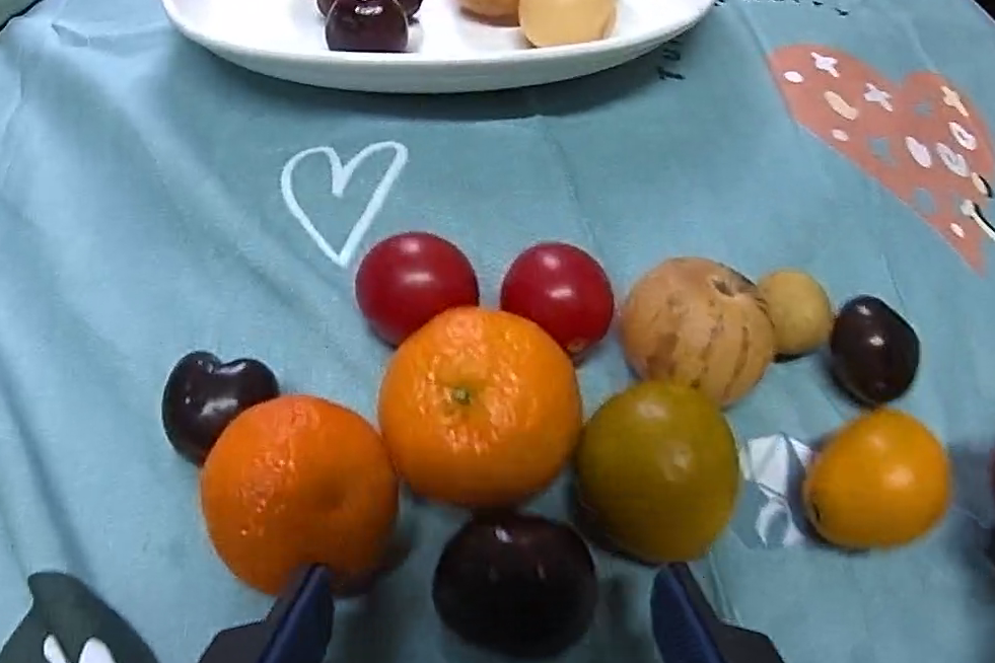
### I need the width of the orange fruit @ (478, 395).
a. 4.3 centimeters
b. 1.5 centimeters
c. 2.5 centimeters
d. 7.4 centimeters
a

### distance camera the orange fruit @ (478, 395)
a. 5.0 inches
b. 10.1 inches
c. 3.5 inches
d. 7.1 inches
a

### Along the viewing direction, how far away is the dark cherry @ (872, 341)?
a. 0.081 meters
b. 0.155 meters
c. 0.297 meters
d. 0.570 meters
b

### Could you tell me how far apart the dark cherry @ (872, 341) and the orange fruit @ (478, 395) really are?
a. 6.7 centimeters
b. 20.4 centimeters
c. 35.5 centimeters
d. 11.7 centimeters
d

